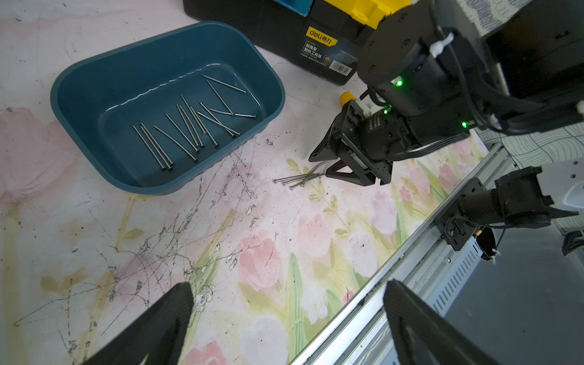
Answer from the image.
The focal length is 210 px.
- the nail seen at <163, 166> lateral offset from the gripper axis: 17 cm left.
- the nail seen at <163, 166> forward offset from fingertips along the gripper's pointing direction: 19 cm.
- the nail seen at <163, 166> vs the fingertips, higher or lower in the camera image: Higher.
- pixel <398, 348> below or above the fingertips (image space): Below.
